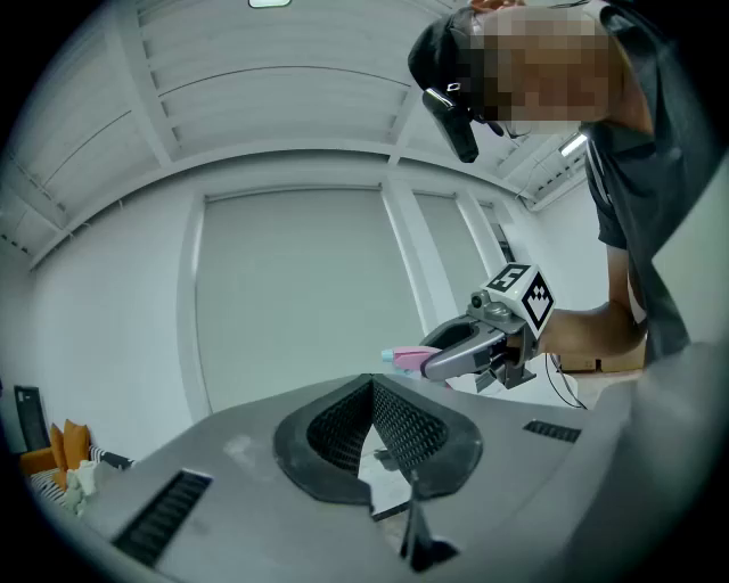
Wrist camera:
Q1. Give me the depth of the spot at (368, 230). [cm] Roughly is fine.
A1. 130 cm

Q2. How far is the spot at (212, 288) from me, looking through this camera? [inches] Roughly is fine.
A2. 35 in

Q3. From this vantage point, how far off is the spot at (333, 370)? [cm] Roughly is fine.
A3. 98 cm

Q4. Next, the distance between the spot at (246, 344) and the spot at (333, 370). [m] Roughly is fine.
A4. 0.55 m

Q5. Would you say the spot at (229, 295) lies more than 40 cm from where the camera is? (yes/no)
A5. Yes

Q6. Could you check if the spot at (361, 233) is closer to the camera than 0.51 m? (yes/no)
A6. No

